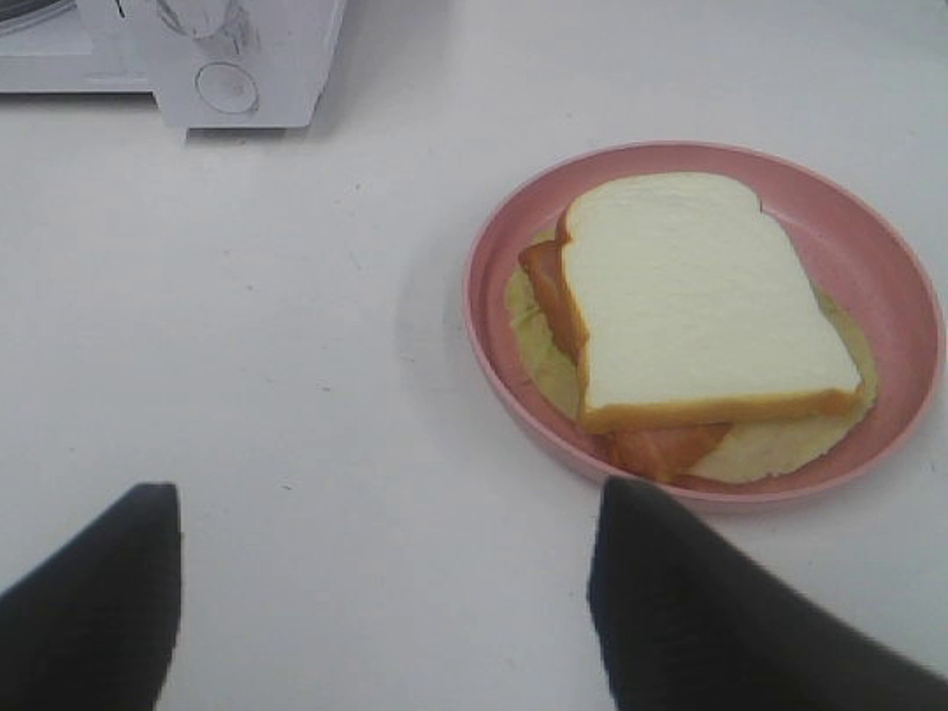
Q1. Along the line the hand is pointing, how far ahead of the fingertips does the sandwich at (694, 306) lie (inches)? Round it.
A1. 10 inches

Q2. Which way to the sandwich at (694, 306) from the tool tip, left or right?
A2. right

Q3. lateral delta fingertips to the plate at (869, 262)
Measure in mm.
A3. 236 millimeters right

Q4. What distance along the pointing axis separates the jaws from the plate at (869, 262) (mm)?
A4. 297 millimeters

